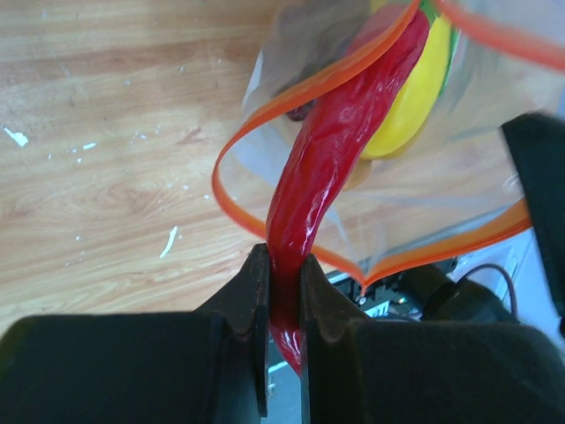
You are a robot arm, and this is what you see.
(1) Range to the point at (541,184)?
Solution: Around 131 mm.
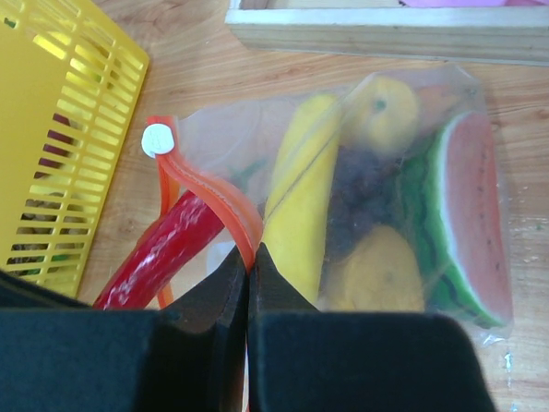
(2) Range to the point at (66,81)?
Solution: Around 356 mm.
